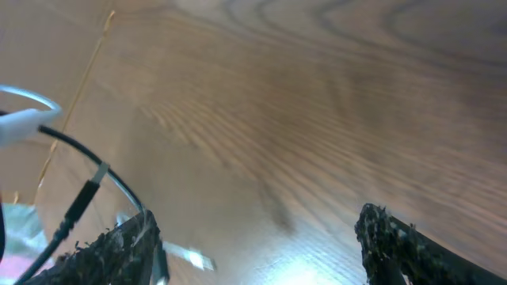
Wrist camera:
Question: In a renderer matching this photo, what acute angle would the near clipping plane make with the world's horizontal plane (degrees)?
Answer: About 38 deg.

